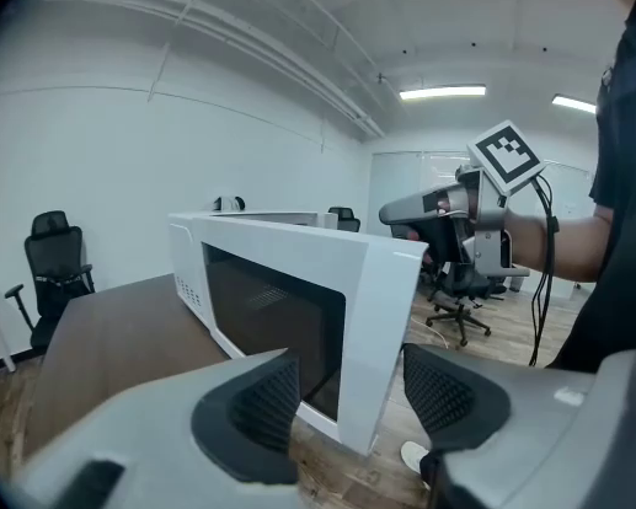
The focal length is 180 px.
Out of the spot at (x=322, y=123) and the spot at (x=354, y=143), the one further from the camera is the spot at (x=354, y=143).
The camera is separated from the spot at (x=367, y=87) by 2.5 metres.
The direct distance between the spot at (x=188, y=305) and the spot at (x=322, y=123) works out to 3.3 metres.
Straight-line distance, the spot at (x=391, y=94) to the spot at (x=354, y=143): 1.3 metres.
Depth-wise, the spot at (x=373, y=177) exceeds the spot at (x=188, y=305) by 3.3 metres.
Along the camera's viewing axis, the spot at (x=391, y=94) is 2.8 metres out.
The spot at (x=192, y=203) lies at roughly 1.7 metres from the camera.
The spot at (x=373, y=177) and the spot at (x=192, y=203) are 3.4 metres apart.
